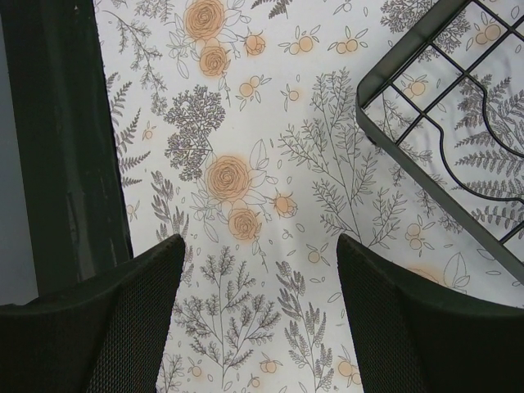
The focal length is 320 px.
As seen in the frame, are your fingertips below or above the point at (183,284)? Above
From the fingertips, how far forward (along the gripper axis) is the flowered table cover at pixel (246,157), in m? Approx. 0.122 meters
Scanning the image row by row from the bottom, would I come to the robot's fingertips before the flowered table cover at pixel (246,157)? Yes
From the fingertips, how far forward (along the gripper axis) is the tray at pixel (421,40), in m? Approx. 0.128 meters
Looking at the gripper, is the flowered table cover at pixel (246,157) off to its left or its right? Left
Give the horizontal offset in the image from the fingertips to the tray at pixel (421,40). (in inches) 4.0 inches to the right
